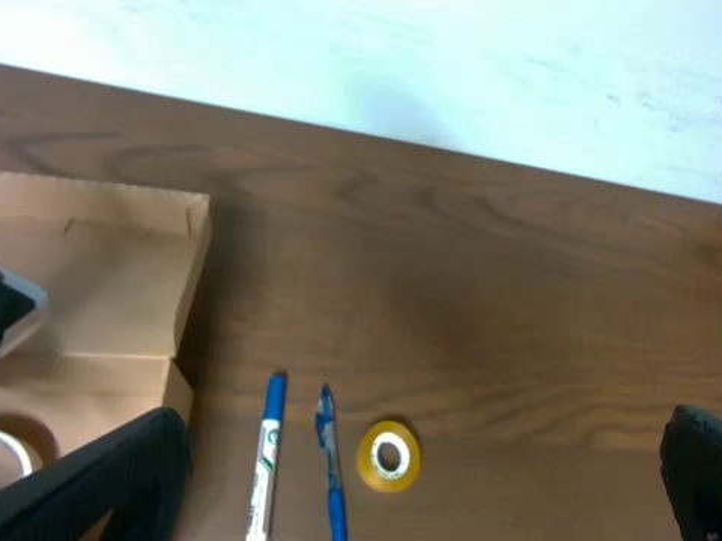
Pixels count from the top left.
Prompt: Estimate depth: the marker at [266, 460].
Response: 401 millimeters

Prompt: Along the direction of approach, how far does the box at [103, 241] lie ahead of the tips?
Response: 298 millimeters

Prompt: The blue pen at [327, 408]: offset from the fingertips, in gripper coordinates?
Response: left 87 millimeters, down 227 millimeters and forward 277 millimeters

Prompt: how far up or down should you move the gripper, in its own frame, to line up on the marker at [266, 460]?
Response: down 240 millimeters

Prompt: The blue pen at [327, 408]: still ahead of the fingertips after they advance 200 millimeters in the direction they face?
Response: yes

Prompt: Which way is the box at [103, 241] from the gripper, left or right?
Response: left

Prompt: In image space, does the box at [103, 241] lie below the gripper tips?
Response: no

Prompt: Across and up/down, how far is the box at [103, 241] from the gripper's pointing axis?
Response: left 264 millimeters and down 74 millimeters

